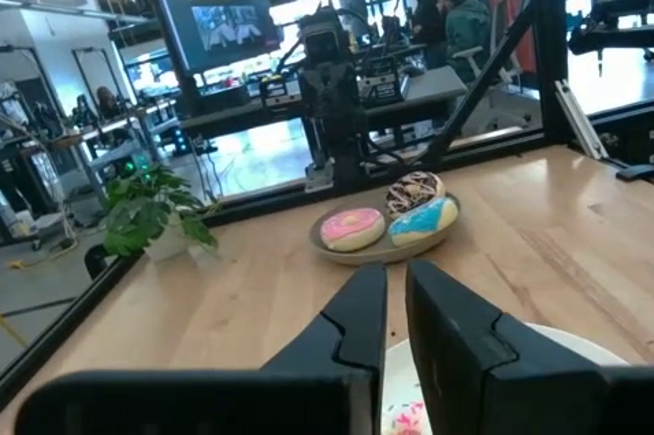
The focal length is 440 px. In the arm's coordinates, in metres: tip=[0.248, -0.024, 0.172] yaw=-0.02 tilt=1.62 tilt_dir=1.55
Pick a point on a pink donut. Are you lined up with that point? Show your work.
Pink donut: pixel (353, 229)
Going straight down, the gripper lands: below the image
Gap right in the image ≈ -0.042 m
Gap up in the image ≈ 0.392 m
Image right, in the arm's axes = (cos(yaw), sin(yaw)) = (cos(-0.02), sin(-0.02)) = (1.000, -0.020)
Image up, in the arm's axes = (-sin(yaw), cos(yaw)) = (0.020, 1.000)
Move = gap right · image right + gap up · image up = -0.042 · (1.000, -0.020) + 0.392 · (0.020, 1.000) = (-0.034, 0.393) m
Goal = tip + move = (0.248, -0.024) + (-0.034, 0.393) = (0.214, 0.369) m
Distance to move = √((-0.034)² + 0.393²) = 0.394 m
Lined up (within 0.02 m)? 0.394 ≥ 0.02, so no
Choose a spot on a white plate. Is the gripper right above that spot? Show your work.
White plate: pixel (402, 393)
Going straight down, the gripper lands: below the image
Gap right in the image ≈ -0.015 m
Gap up in the image ≈ 0.163 m
Image right, in the arm's axes = (cos(yaw), sin(yaw)) = (cos(-0.02), sin(-0.02)) = (1.000, -0.020)
Image up, in the arm's axes = (-sin(yaw), cos(yaw)) = (0.020, 1.000)
Move = gap right · image right + gap up · image up = -0.015 · (1.000, -0.020) + 0.163 · (0.020, 1.000) = (-0.012, 0.163) m
Goal = tip + move = (0.248, -0.024) + (-0.012, 0.163) = (0.236, 0.139) m
Distance to move = √((-0.012)² + 0.163²) = 0.163 m
Lined up (within 0.02 m)? 0.163 ≥ 0.02, so no
